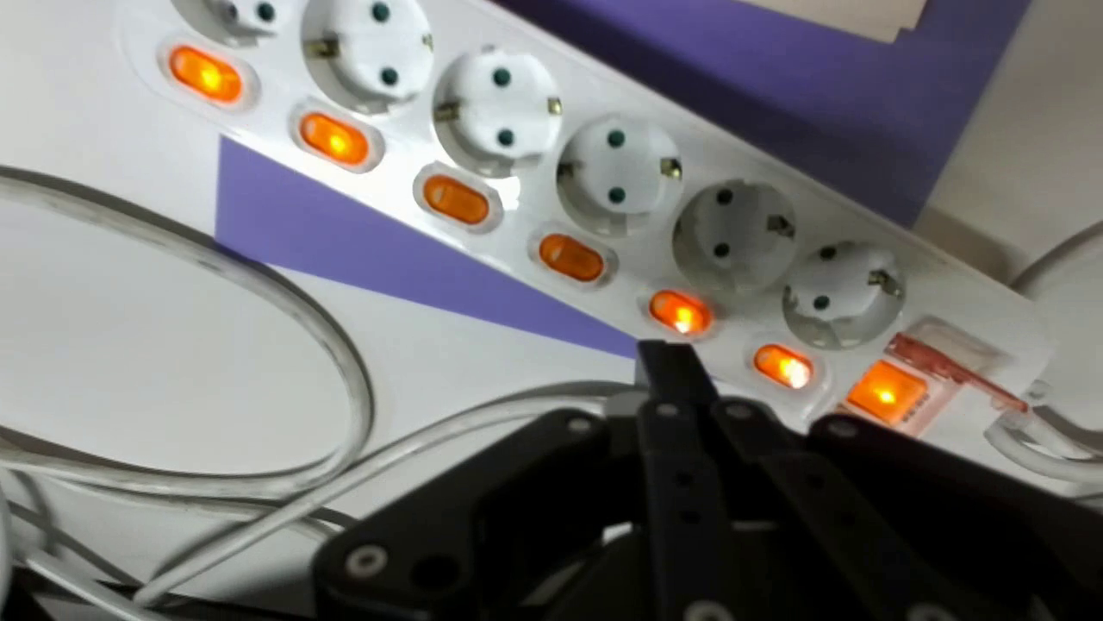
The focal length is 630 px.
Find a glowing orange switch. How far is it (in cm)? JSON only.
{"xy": [681, 311], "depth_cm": 21.4}
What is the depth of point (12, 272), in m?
0.26
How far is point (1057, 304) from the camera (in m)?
0.25
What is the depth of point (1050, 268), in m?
0.24
